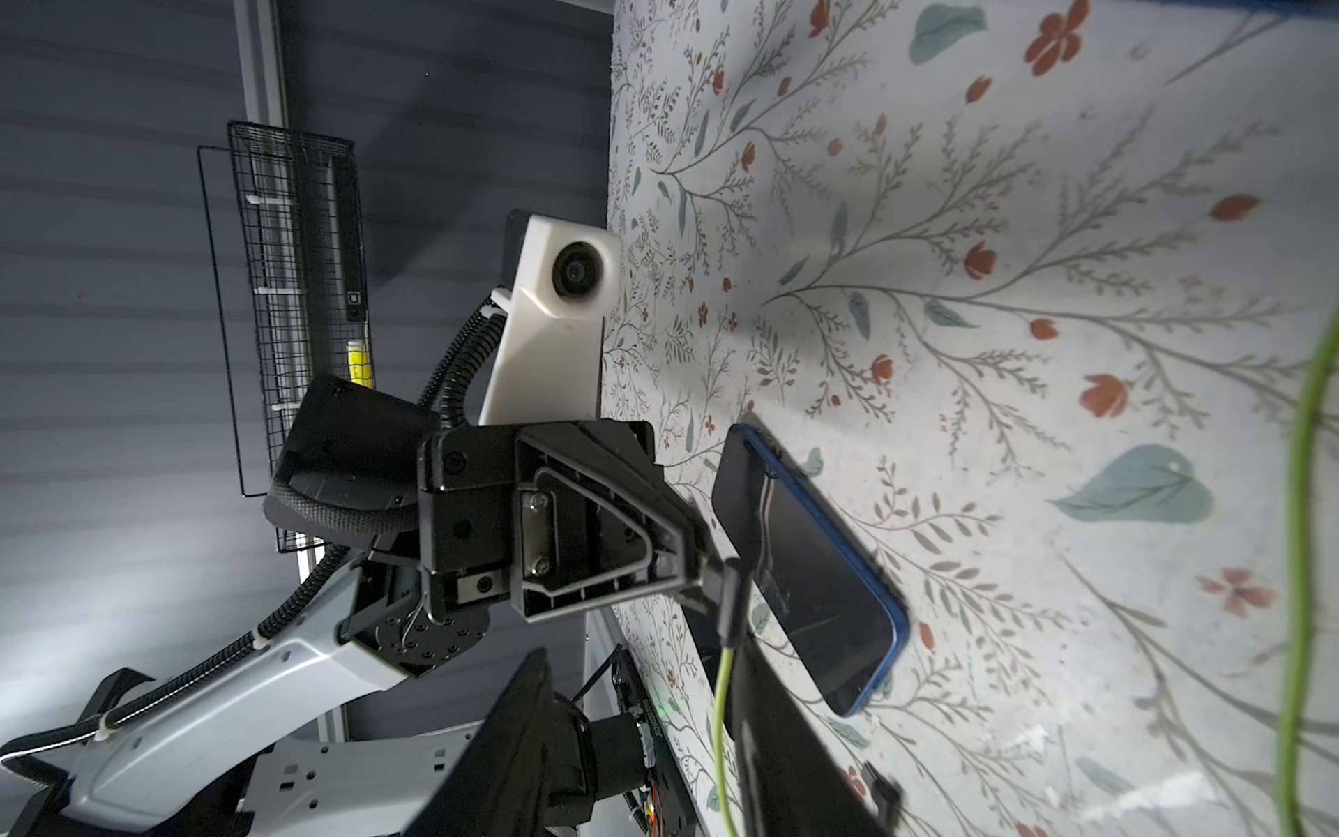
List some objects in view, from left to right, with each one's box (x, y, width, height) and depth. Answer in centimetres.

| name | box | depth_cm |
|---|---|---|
| black wire basket | [228, 122, 146, 351] | 51.0 |
| yellow bottle | [347, 338, 28, 51] | 45.7 |
| blue smartphone | [712, 424, 197, 293] | 21.5 |

